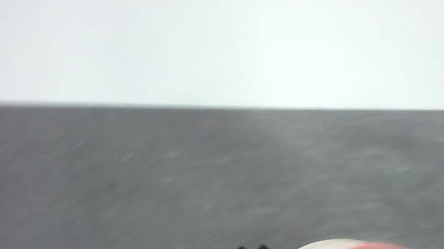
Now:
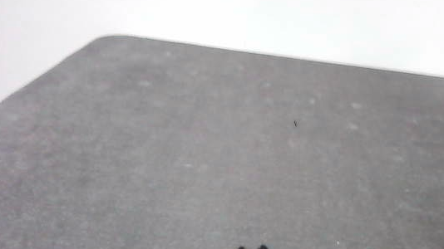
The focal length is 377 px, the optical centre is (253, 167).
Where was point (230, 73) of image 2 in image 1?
[34, 136]
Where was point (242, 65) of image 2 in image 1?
[48, 124]
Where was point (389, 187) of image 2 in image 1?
[197, 241]
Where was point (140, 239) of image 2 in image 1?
out of view
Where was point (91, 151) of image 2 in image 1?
out of view
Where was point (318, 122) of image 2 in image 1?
[132, 182]
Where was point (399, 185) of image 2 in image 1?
[206, 236]
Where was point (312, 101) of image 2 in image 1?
[126, 157]
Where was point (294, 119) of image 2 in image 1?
[108, 184]
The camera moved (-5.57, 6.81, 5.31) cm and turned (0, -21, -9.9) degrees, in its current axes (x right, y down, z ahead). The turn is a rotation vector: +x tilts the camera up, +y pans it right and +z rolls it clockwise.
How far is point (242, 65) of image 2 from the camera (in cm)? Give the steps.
Match in image 1: (48, 124)
Lens distortion: small
Without the rotation = (48, 124) rotated by (0, 21, 9.9) degrees = (211, 109)
Disparity in y = 109 - 65 = 44 px
Pixels from centre = 109 - 167 = -58 px
Depth = (focal length * move down - pixels from centre * move ahead) / disparity = (377 * 6.81 - (-58) * 5.31) / 44 = (2567.37 - (-307.98)) / 44 = 2875.35 / 44 = 65.3 cm
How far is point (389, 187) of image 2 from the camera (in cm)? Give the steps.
Match in image 1: (197, 241)
Lens distortion: small
Without the rotation = (197, 241) rotated by (0, 21, 9.9) degrees = (324, 243)
Disparity in x = 324 - 389 = -65 px
Pixels from centre = 324 - 253 = 71 px
Depth = (focal length * move right - pixels from centre * move ahead) / disparity = (377 * (-5.57) - 71 * 5.31) / (-65) = (-2099.89 - 377.01) / (-65) = -2476.9 / (-65) = 38.1 cm
